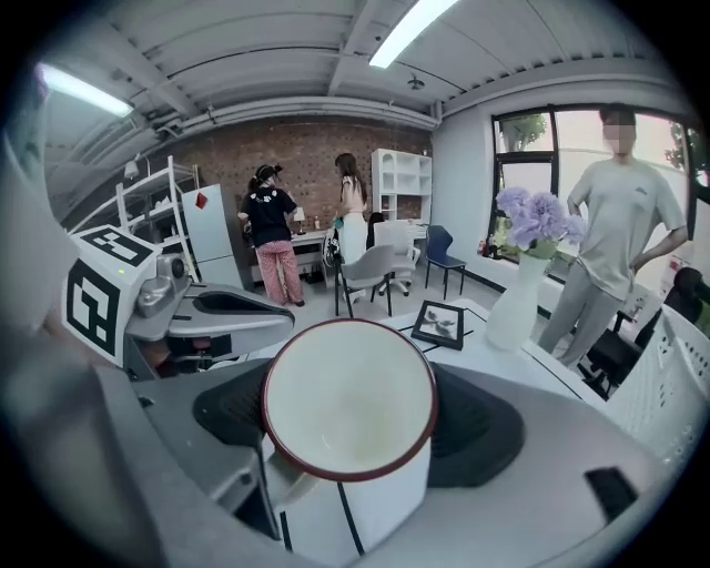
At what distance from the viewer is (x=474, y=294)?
6.506 ft

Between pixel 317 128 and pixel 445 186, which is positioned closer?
pixel 317 128

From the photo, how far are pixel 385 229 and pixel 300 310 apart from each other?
5.008 feet

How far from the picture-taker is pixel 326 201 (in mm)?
2448

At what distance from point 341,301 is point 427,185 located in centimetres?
240.4

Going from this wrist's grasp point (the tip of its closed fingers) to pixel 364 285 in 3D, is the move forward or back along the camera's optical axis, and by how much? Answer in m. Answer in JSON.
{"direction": "forward", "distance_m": 1.307}

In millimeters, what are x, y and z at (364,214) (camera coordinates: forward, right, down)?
(2695, 158, -1121)

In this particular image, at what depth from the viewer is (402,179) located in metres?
2.394

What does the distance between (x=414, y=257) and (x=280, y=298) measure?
179.7 centimetres

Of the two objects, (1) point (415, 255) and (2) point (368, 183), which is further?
(2) point (368, 183)

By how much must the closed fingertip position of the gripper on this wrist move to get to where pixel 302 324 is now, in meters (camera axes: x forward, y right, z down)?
(1.570, -0.543, 0.397)

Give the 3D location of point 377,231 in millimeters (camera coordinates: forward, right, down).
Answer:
(2203, 307, -679)

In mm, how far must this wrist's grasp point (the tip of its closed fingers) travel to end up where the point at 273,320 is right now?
72

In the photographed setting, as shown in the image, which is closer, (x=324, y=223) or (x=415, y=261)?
(x=415, y=261)

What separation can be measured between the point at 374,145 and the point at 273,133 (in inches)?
61.46

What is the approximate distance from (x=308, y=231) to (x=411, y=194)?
1.776 meters

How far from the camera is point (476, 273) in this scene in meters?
2.335

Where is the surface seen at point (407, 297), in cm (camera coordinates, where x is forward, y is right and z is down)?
(202.0, 65.4, 20.4)

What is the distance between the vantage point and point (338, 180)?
93.11 inches

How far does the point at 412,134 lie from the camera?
7.591 feet

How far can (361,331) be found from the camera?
92mm

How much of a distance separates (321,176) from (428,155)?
6.730 feet

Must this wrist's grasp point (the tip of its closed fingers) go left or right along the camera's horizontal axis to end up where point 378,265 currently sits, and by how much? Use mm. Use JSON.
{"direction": "right", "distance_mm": 195}

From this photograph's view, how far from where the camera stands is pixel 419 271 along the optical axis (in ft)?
8.890

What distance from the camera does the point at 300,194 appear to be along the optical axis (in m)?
2.295
